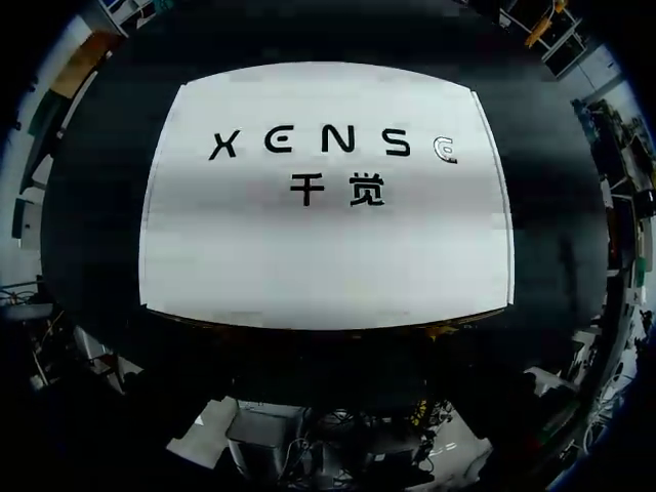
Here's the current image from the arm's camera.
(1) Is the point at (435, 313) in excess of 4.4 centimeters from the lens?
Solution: Yes
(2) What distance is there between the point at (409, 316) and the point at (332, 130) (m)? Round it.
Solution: 0.08 meters
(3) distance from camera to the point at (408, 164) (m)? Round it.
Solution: 0.08 meters
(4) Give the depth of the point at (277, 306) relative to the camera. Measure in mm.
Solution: 71 millimeters
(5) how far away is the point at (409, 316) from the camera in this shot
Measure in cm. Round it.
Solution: 7 centimeters
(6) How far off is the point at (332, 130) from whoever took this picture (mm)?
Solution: 80 millimeters
